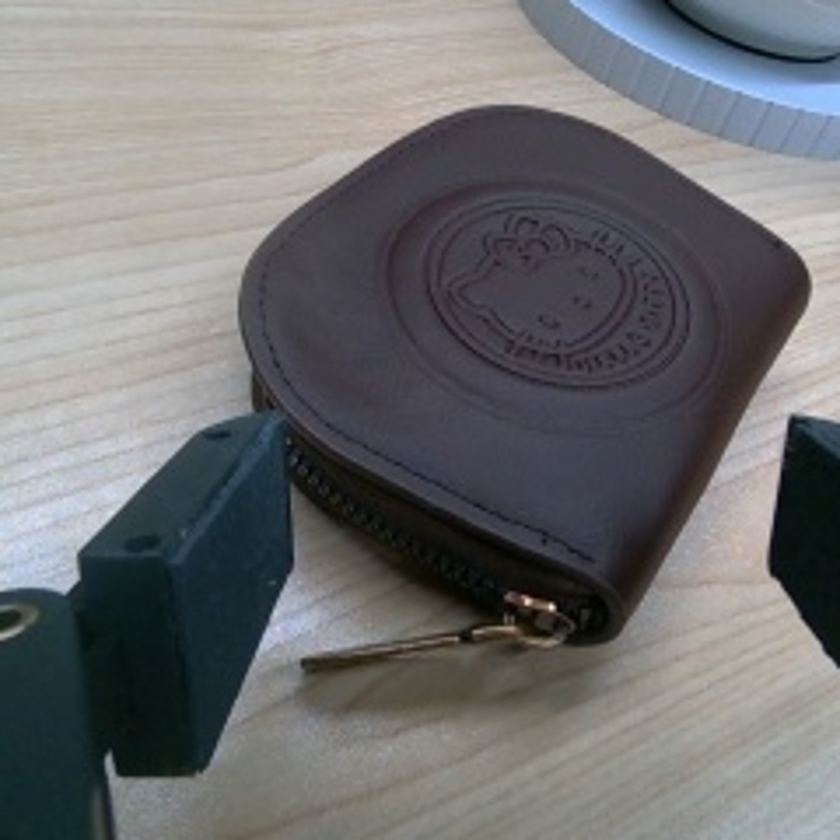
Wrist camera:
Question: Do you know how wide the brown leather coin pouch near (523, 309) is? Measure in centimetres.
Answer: 8.6

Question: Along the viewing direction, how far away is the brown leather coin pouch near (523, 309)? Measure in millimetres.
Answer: 135

